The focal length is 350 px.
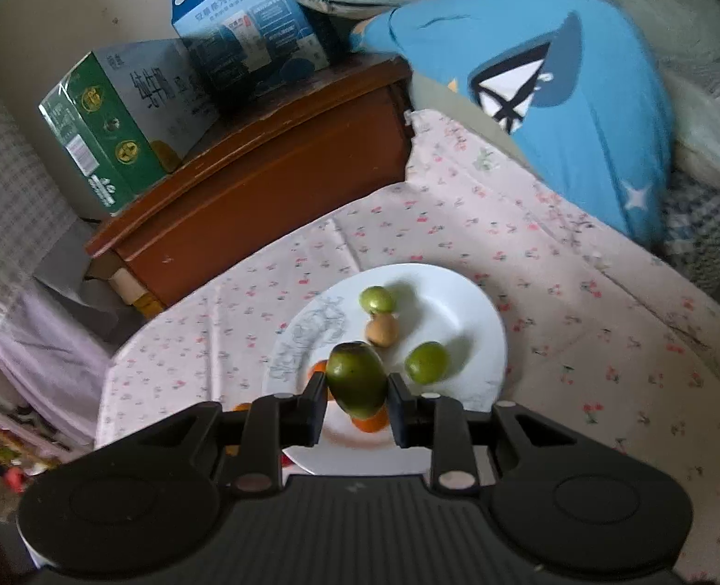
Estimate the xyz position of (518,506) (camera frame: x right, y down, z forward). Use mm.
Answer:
(27, 36, 46)

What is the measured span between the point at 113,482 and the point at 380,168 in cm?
45.3

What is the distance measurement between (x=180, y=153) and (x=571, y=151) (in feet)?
1.451

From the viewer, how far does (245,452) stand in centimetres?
6.5

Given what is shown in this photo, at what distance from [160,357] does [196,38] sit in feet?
1.814

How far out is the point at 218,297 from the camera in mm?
441

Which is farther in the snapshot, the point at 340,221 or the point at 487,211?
the point at 340,221

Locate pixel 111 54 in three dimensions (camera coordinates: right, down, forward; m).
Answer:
(-0.299, -0.291, 0.258)

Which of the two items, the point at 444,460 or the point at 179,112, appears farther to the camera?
the point at 179,112

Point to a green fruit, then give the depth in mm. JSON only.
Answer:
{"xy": [358, 383], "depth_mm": 134}

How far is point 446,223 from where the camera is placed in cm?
37.0

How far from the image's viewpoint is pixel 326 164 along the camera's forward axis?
1.380ft

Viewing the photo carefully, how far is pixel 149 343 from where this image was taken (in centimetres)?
44.3

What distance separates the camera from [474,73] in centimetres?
23.0

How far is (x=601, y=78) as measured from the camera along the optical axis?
124 millimetres

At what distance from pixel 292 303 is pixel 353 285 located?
0.261ft

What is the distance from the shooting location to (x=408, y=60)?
0.335 meters

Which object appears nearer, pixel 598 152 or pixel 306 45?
pixel 598 152

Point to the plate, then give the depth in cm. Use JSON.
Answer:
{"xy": [475, 307], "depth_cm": 26.8}
